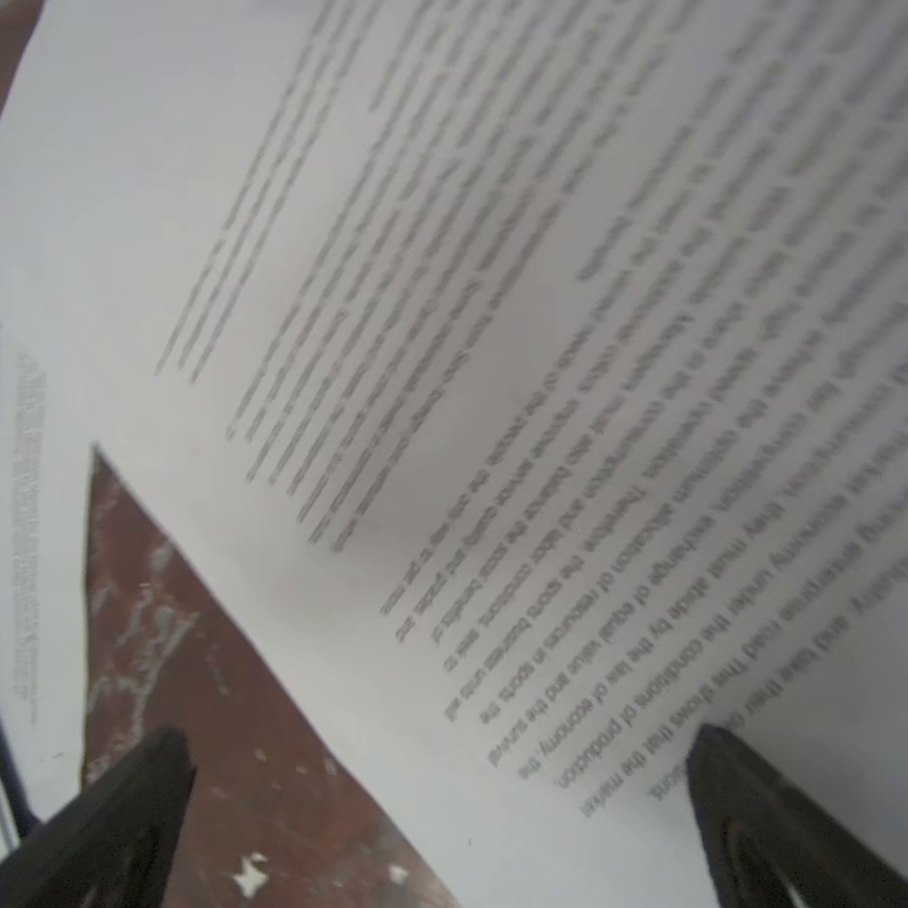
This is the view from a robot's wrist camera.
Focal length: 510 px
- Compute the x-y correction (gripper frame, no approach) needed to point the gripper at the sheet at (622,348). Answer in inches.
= 1.5 to the right and 2.4 up
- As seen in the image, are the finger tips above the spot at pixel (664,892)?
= yes
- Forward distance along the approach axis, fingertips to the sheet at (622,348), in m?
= 0.037
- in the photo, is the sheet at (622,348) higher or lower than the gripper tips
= higher
